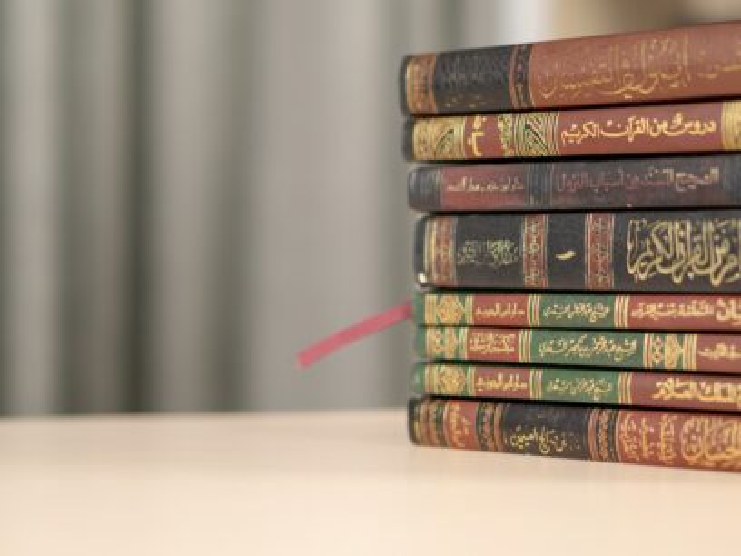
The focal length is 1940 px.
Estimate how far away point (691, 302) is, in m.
0.727
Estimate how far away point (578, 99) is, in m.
0.751
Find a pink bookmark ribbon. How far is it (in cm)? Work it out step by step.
Pixel: (355, 333)
Edge pixels: (296, 360), (411, 306)
Apparent size = sqrt((411 - 296)^2 + (360 - 306)^2) = 127 px
True size ≈ 5.5 cm
Distance from the camera = focal length * true size / apparent size = 1940 * 5.5 / 127 = 84.0 cm
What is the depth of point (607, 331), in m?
0.749
